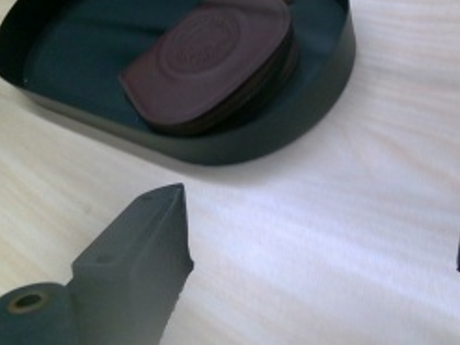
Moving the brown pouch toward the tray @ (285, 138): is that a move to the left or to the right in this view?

Right

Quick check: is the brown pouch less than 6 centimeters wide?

No

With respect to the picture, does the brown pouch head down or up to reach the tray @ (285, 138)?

Down

